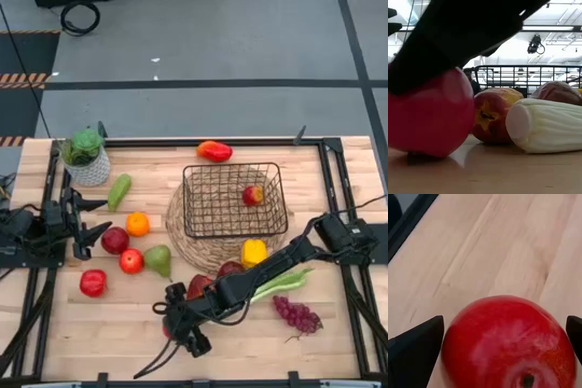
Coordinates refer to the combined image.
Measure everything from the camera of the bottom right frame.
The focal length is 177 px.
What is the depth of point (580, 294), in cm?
16.3
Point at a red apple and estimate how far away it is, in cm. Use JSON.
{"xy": [508, 342], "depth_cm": 7.2}
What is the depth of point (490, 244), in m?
0.18
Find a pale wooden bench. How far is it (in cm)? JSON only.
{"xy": [535, 242], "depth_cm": 18.0}
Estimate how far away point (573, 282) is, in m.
0.17
